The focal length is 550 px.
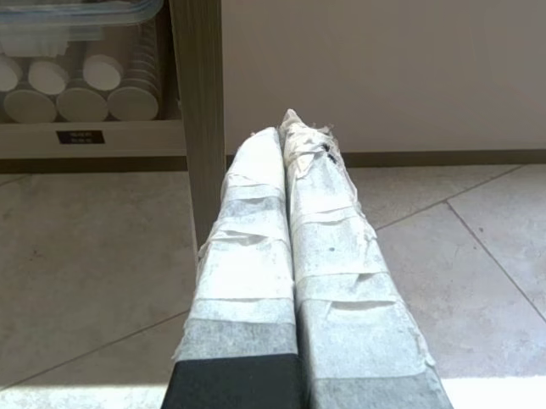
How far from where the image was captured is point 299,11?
65.7 centimetres

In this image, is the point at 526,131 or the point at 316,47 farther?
the point at 526,131

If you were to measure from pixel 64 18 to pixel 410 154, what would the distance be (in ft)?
1.90

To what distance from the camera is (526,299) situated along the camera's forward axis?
0.83 meters

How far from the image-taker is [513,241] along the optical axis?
0.88 metres

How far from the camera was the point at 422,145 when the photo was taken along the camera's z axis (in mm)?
895

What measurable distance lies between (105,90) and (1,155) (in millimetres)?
218

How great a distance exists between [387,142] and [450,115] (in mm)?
103

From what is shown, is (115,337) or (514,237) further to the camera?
(514,237)

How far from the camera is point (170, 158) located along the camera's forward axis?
2.980 feet

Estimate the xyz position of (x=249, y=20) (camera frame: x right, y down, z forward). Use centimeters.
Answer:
(-3.0, -22.8, 66.3)

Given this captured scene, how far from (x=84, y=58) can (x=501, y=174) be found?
2.334 ft

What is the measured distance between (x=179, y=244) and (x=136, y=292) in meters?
0.10

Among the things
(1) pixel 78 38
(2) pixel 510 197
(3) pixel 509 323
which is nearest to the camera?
(1) pixel 78 38

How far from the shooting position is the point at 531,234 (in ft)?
2.93

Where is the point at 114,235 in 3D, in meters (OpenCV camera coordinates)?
(-0.249, 0.049, 0.843)

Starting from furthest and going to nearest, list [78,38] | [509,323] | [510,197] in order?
[510,197], [509,323], [78,38]

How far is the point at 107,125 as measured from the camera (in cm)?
81.8

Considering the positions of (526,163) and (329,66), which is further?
(526,163)

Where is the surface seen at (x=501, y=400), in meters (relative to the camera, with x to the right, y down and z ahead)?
(0.295, 0.254, 0.741)

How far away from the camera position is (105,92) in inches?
31.86

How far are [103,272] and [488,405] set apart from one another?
559mm

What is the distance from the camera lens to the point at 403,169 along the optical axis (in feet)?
3.13
